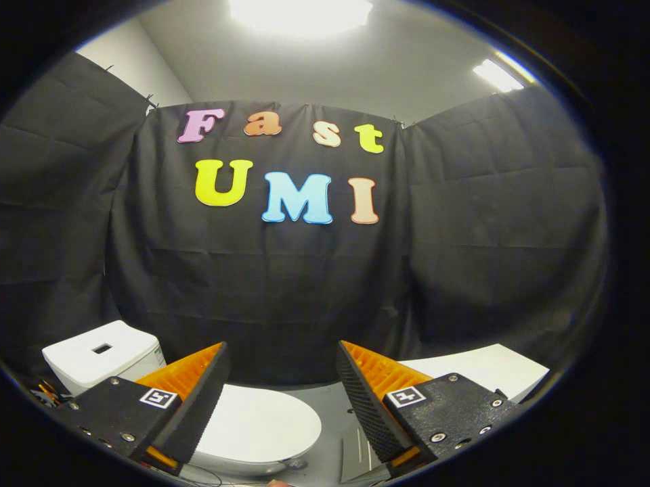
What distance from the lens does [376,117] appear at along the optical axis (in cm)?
133.6

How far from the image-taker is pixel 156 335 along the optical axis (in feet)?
2.720

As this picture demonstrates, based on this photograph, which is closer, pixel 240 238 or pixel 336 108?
pixel 240 238

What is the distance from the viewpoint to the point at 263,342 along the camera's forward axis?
1.002 meters

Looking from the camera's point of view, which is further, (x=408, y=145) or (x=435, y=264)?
(x=408, y=145)

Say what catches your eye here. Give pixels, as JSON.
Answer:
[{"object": "white tank", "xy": [103, 355]}]

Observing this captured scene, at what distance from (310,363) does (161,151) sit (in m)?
1.678

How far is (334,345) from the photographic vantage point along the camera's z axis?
111.2 centimetres

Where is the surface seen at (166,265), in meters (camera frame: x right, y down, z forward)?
(-0.794, 0.122, 0.908)

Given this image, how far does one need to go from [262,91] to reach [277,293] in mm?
2623

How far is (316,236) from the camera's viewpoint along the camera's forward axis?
1.120m

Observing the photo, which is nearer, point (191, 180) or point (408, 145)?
point (191, 180)

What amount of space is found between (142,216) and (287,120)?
107.4cm

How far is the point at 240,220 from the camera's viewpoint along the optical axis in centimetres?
104.1

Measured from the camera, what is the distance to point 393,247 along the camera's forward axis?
1.186 metres

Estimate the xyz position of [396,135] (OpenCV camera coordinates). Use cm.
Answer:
(53.1, -85.9, 132.9)

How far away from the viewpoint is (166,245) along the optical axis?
91.6 cm

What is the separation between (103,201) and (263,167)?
3.058 feet
